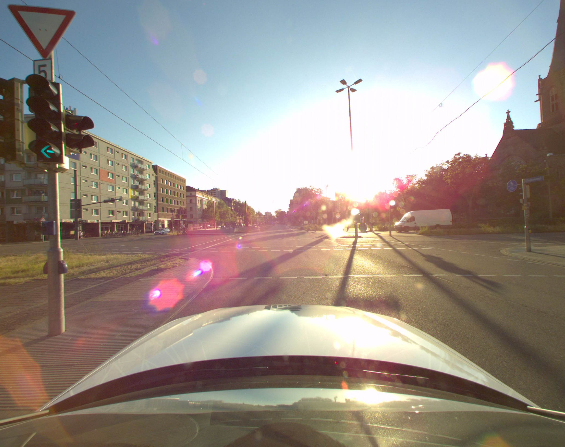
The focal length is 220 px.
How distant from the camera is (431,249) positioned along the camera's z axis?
39.0 ft

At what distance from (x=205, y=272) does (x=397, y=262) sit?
6.74 meters

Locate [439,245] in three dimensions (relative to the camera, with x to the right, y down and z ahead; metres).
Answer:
(9.29, 1.30, 13.44)

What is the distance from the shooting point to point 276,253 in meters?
11.2

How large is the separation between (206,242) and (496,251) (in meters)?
19.5

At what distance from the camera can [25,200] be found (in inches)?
1424

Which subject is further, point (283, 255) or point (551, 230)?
point (551, 230)

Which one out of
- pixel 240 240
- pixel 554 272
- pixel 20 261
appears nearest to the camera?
pixel 554 272

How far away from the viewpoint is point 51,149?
2928 mm

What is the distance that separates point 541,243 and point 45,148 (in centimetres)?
2226

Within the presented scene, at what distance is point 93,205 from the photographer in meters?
45.2

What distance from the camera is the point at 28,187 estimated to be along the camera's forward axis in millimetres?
36544

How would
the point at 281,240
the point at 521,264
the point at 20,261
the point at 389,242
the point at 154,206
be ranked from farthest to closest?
the point at 154,206, the point at 281,240, the point at 389,242, the point at 20,261, the point at 521,264

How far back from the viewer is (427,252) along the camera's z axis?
35.4 feet

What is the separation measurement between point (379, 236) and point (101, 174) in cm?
5578

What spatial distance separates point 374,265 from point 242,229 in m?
36.3

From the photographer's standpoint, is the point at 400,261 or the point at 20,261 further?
the point at 20,261

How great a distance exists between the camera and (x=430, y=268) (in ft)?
23.7

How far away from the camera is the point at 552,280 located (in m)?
5.81

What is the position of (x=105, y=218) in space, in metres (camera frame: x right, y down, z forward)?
(-38.41, -0.99, 48.15)

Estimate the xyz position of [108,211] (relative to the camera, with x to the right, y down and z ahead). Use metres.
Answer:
(-38.76, -2.55, 49.19)

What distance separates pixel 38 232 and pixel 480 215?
348ft

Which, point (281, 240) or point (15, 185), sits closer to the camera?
point (281, 240)
